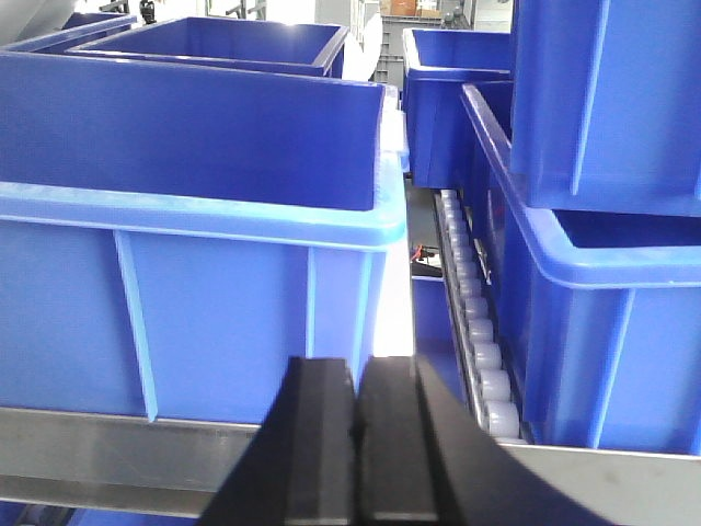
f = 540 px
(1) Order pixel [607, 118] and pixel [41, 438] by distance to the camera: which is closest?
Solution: Pixel [607, 118]
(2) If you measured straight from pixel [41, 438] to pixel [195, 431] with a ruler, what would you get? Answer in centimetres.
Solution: 10.9 cm
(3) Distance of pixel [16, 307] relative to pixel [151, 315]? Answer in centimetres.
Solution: 7.9 cm
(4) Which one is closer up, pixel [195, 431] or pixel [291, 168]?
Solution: Pixel [195, 431]
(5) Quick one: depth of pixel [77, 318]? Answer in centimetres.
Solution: 31.8 cm
